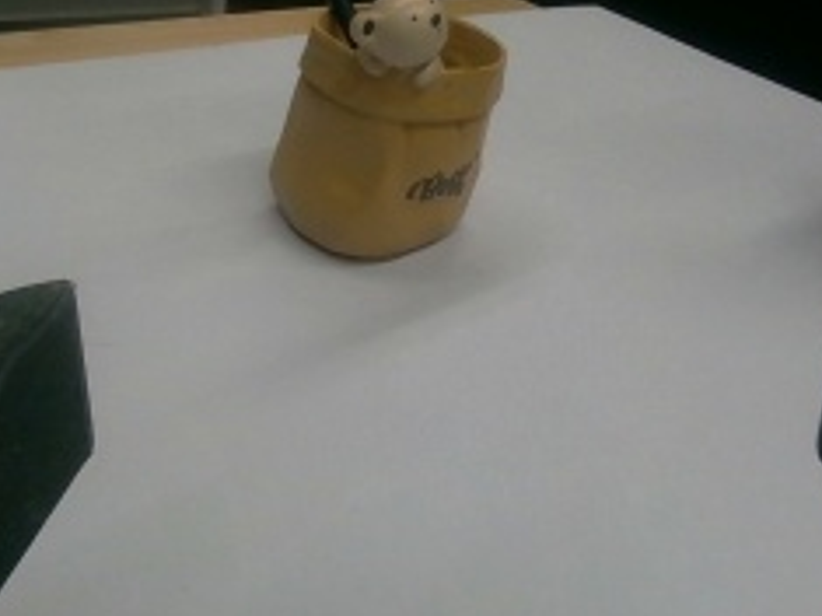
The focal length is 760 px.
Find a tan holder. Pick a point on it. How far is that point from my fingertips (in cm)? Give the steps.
Where the fingertips would meet: at (443, 324), depth ≈ 11.4 cm
Tan holder: at (376, 166), depth ≈ 27.1 cm
Forward = object depth - fingertip depth = 27.1 - 11.4 = 15.7 cm
Right of the fingertips ≈ -1.1 cm
Down from the fingertips ≈ -4.6 cm
Straight-line distance = √(forward² + right² + down²) = √(15.7² + (-1.1)² + (-4.6)²) = 16.4 cm
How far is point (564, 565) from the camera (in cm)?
19.9
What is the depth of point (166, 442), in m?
0.208
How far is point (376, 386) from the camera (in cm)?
24.1
